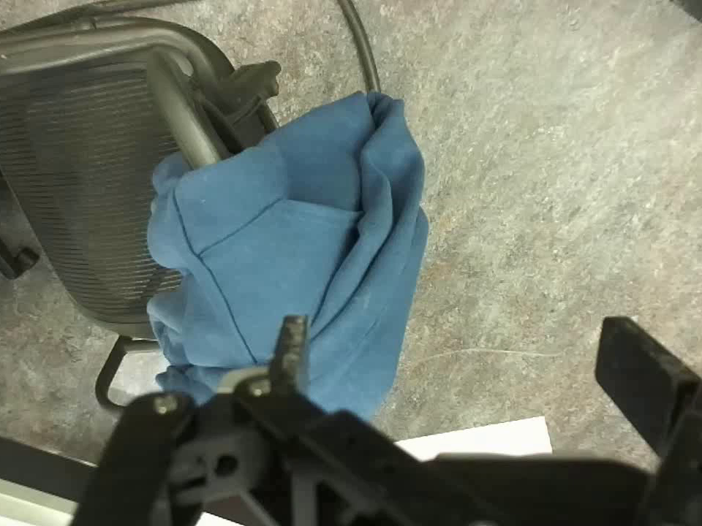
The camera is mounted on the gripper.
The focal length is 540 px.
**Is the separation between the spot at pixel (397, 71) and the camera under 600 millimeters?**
Nope

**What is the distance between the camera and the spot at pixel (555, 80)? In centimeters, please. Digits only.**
117.0

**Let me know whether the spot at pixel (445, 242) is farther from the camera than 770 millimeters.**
Yep

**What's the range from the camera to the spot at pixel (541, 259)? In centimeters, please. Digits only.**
139.4

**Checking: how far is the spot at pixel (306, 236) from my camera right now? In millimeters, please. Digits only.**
346

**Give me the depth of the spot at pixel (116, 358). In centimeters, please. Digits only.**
100.9

